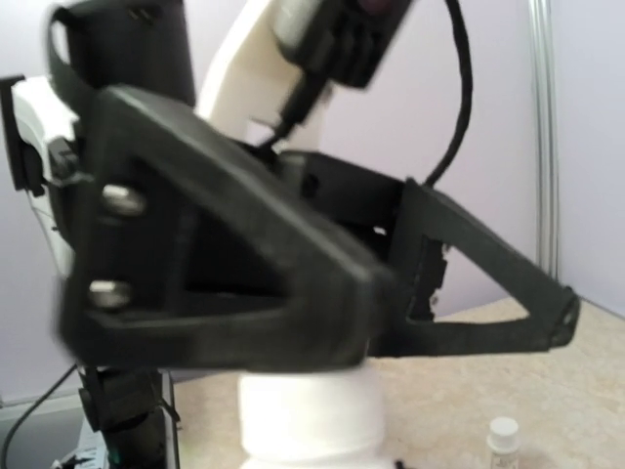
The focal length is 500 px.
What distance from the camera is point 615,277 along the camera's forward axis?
77.9 cm

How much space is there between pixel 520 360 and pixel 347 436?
691 mm

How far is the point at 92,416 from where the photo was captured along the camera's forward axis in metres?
0.492

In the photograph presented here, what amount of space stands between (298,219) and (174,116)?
4.0 cm

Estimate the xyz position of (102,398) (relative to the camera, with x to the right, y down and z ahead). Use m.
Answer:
(-0.212, 0.168, 0.479)

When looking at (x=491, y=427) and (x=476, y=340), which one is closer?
(x=476, y=340)

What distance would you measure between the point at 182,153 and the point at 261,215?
0.076ft

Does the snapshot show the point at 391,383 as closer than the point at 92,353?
No

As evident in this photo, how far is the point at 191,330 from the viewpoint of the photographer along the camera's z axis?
0.093 meters

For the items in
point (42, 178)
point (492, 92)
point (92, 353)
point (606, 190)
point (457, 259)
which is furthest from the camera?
point (457, 259)

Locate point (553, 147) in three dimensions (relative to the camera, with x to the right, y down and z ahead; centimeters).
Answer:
(45.7, -16.3, 86.5)

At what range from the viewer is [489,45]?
0.806 metres

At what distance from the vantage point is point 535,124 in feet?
2.853

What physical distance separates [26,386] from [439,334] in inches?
30.61

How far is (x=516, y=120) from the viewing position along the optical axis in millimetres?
856

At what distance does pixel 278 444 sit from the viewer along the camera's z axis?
0.074 metres

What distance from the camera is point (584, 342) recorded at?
689 millimetres

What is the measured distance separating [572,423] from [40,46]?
2.767 ft

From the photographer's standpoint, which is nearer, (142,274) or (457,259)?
(142,274)

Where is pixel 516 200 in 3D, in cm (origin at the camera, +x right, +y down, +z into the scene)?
(39.3, -6.4, 89.8)

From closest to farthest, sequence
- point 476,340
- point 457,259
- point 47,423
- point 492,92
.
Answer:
point 476,340, point 47,423, point 492,92, point 457,259

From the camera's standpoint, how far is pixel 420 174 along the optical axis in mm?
826

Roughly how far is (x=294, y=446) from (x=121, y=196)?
64 millimetres
